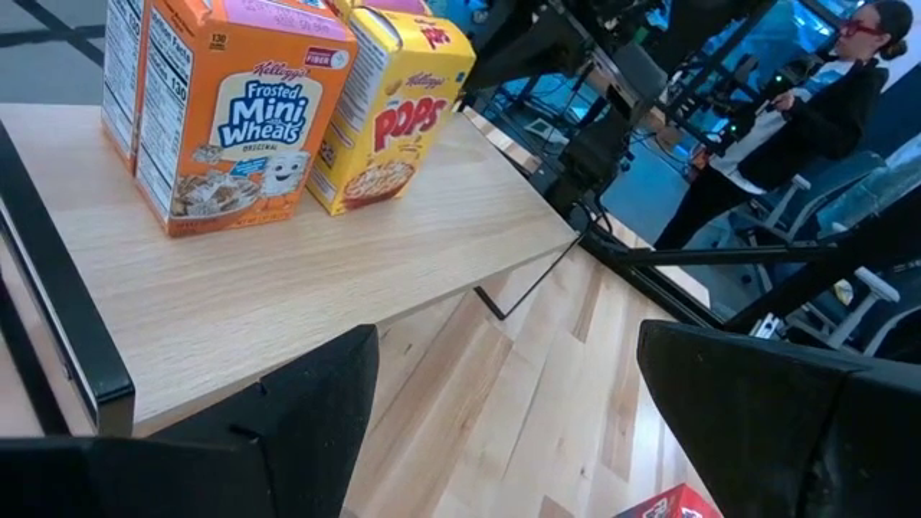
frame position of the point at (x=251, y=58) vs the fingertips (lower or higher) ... Higher
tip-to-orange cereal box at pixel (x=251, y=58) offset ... Left 9.8 cm, up 7.0 cm, forward 11.1 cm
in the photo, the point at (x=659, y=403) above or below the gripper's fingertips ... Below
